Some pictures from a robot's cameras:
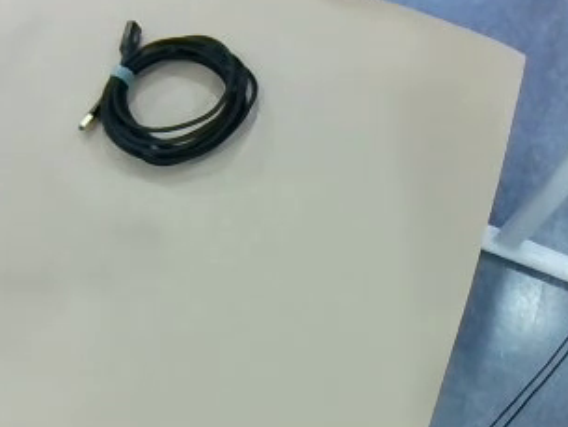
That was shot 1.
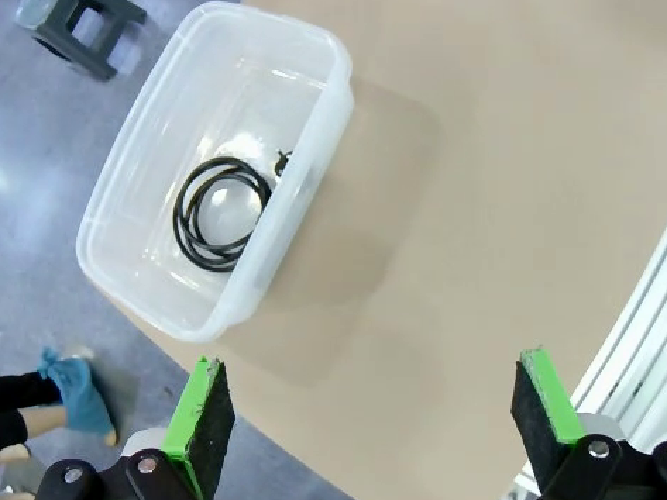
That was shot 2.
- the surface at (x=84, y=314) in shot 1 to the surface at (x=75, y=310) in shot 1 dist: 0.8 cm
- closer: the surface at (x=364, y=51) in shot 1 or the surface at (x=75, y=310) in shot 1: The surface at (x=75, y=310) in shot 1
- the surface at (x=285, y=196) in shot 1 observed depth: 52.9 cm
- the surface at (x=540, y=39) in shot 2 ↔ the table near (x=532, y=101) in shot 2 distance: 8.1 cm
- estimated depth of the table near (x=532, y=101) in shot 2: 51.0 cm
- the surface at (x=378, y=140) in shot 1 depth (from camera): 55.4 cm
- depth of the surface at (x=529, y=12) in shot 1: 181.8 cm
